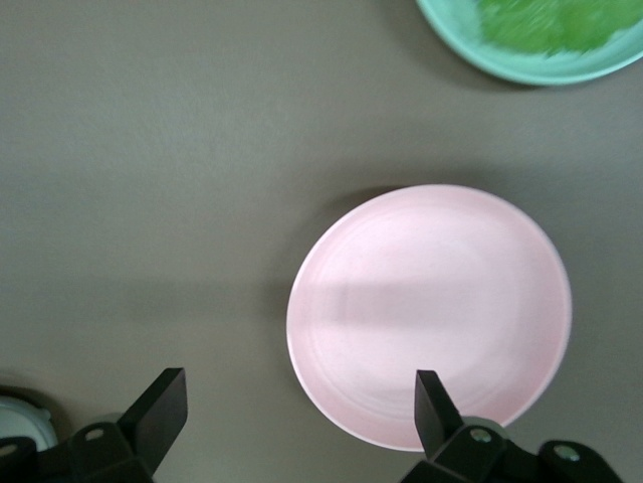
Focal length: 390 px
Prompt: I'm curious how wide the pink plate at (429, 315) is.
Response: about 0.203 metres

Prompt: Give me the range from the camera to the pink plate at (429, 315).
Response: about 0.299 metres

